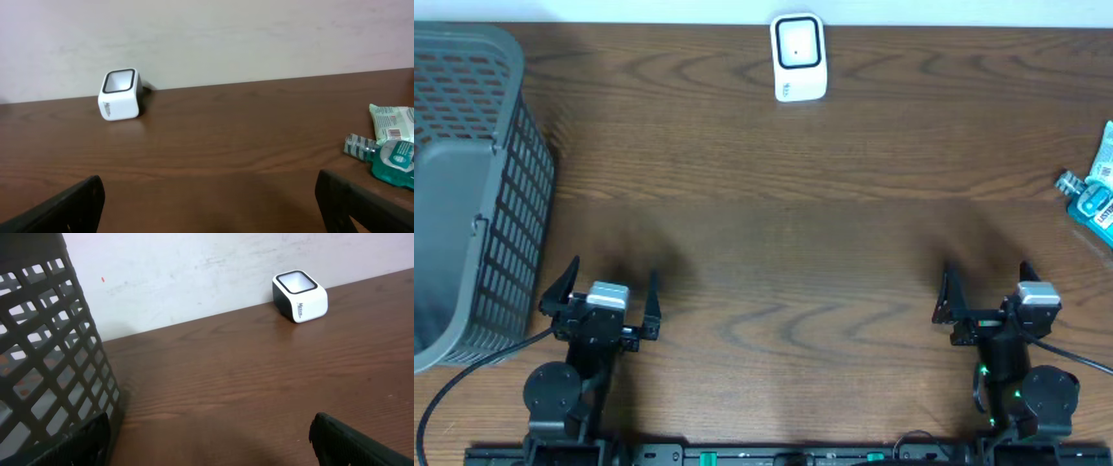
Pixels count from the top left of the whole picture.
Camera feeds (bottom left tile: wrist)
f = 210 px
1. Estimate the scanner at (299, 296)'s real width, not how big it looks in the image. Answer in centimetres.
11
